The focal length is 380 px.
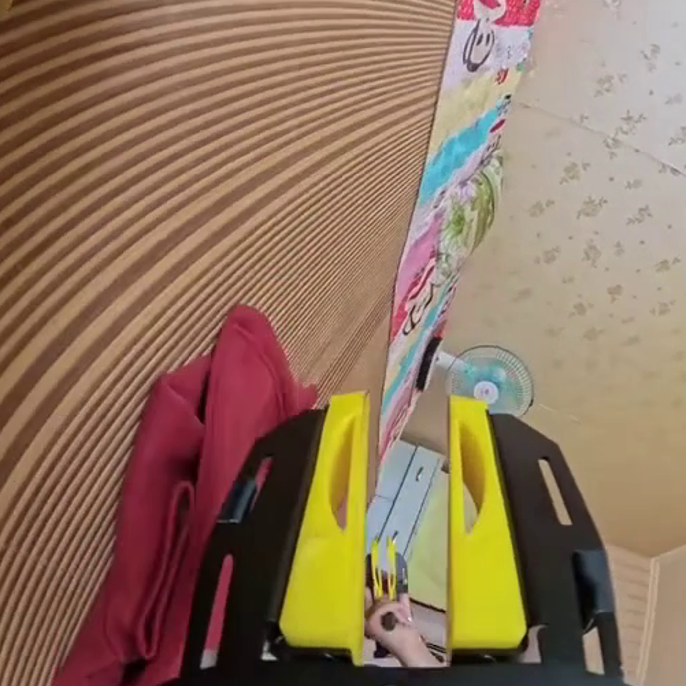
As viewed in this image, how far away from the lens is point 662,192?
843 mm

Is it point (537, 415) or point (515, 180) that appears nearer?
point (515, 180)

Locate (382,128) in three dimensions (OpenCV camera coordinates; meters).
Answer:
(0.031, -0.209, 0.347)

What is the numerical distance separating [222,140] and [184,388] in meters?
0.13

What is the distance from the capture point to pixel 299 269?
1.037 ft

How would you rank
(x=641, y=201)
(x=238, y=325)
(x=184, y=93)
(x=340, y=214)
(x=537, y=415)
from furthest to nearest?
(x=537, y=415), (x=641, y=201), (x=340, y=214), (x=238, y=325), (x=184, y=93)

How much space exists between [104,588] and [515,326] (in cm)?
152.9

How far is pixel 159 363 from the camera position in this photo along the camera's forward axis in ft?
0.66

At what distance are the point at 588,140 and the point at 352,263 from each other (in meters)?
0.94

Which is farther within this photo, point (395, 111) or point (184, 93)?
point (395, 111)

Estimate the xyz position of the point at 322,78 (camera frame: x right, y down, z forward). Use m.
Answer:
(-0.020, -0.178, 0.233)

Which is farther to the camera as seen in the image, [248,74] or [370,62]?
[370,62]

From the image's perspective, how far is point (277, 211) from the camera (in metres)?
0.26

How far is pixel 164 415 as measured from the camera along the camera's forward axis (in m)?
0.19

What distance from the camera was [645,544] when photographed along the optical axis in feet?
6.80

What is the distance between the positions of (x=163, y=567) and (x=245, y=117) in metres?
0.24

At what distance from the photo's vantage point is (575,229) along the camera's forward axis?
1.07 m

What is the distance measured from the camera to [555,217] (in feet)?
3.54

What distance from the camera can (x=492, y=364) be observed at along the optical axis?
1331 millimetres

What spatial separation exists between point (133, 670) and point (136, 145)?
25.7cm

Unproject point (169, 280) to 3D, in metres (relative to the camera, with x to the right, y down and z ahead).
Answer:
(-0.089, -0.034, 0.190)

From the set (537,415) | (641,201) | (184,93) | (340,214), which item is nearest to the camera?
(184,93)
